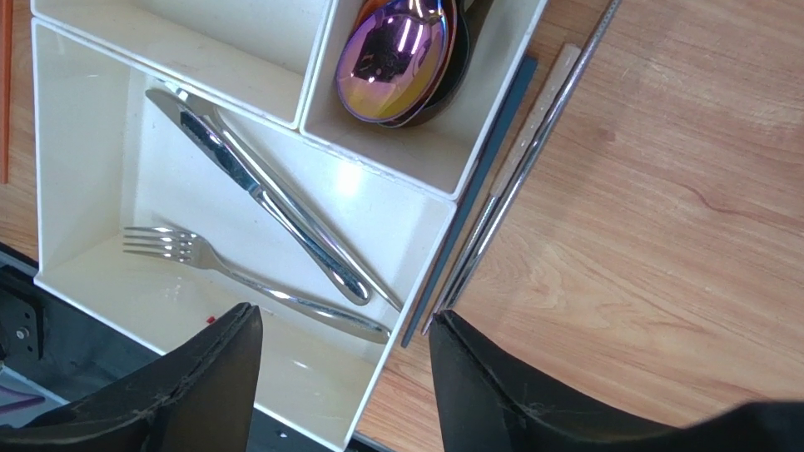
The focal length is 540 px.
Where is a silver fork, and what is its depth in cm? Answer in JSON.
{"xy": [171, 243], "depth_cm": 38.1}
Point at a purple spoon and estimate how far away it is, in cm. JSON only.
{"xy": [389, 64], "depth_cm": 22.0}
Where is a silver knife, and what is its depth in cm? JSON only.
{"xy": [190, 111], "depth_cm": 32.7}
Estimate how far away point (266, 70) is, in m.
0.285
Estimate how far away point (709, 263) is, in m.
0.263
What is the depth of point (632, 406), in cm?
31.1
